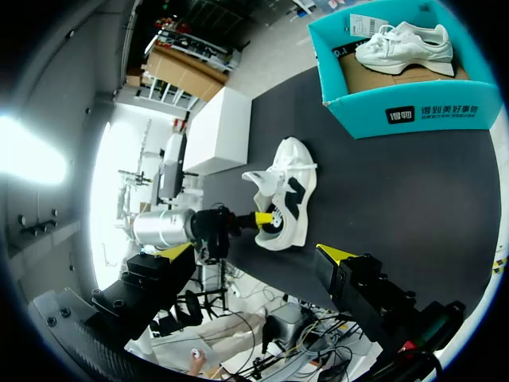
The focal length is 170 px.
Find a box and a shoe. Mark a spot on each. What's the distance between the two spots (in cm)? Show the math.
Box: pixel (163, 65), depth ~ 226.7 cm
Shoe: pixel (287, 185), depth ~ 37.4 cm
Gap in the image plane ~ 298.6 cm
Depth gap = 226.7 - 37.4 = 189.3 cm
Straight-line distance = sqrt(gap in the image plane**2 + depth gap**2) = sqrt(298.6**2 + 189.3**2) = 353.5 cm
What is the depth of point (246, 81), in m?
2.27
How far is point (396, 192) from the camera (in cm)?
24.5
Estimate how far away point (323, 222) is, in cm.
36.8
